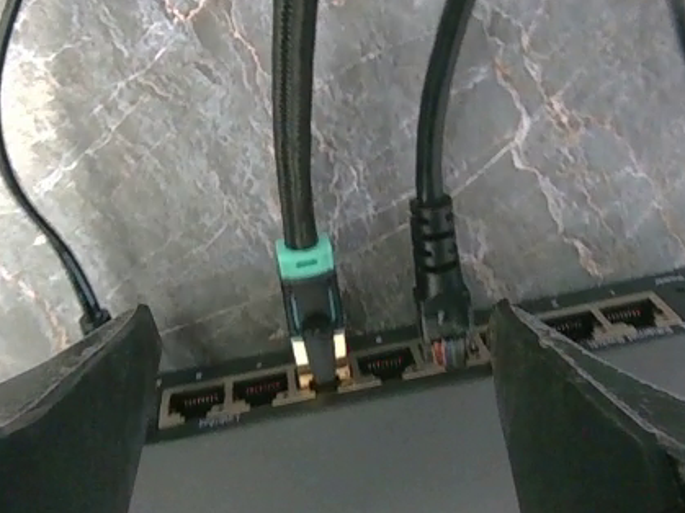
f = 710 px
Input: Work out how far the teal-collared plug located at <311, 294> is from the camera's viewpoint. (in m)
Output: 0.145 meters.
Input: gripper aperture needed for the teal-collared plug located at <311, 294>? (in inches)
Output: 0.5 inches.
